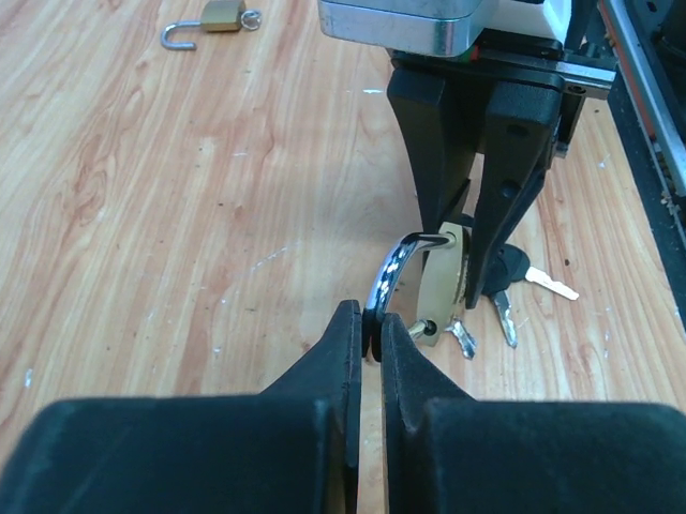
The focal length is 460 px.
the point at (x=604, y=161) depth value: 30.4 cm
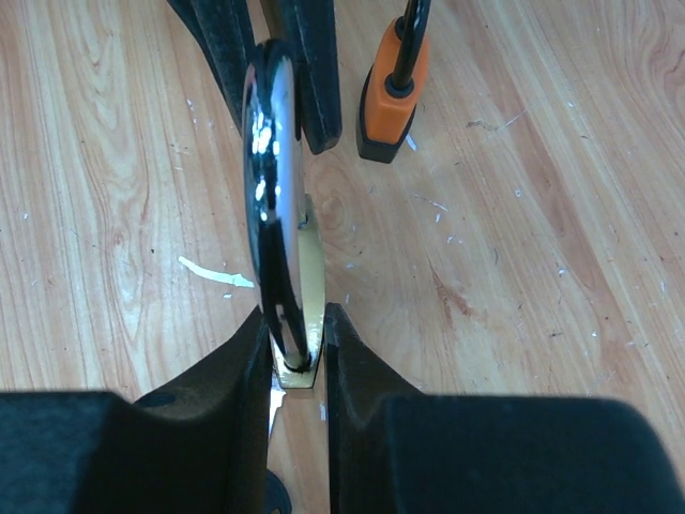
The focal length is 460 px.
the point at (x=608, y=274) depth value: 20.8 cm
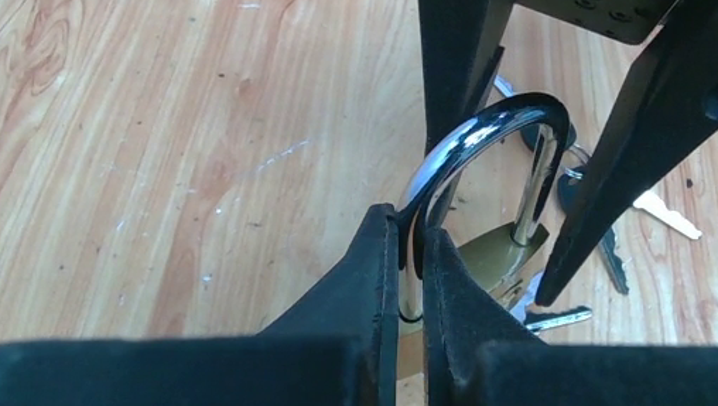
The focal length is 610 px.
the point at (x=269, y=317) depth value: 24.4 cm
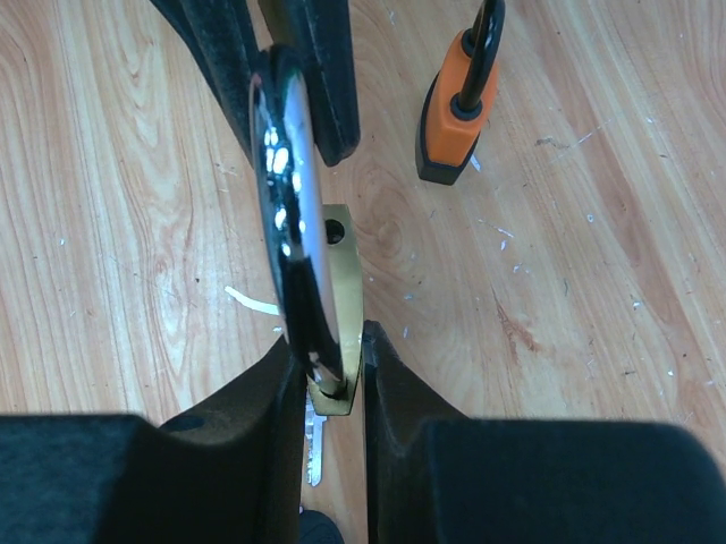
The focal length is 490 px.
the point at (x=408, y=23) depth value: 22.3 cm
